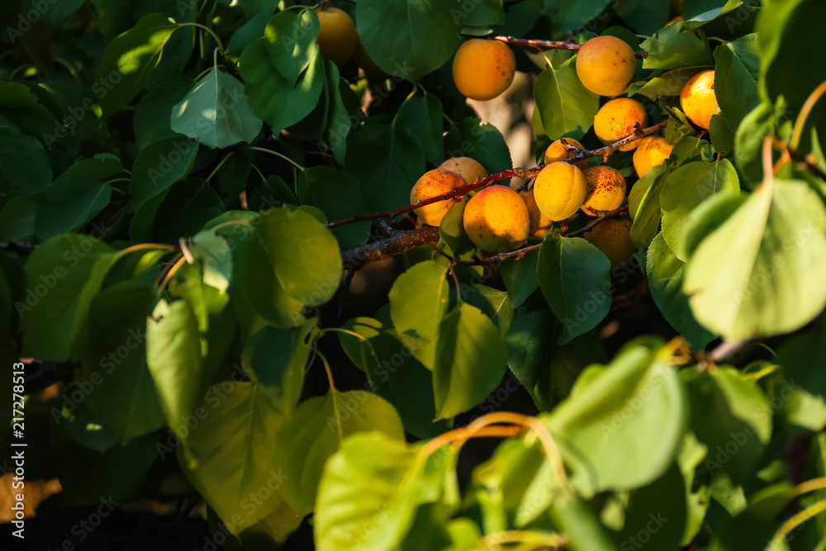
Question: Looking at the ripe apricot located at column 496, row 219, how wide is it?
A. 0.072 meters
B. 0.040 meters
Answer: B

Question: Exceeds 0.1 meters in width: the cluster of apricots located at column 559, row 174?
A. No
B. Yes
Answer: B

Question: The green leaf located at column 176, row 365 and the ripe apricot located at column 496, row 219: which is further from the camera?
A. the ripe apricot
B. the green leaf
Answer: A

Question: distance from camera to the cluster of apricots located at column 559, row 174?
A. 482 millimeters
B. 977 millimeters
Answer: A

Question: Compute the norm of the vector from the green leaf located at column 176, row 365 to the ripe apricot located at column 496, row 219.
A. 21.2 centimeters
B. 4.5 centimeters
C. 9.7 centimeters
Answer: A

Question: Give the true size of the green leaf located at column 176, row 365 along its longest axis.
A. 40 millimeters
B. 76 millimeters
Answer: B

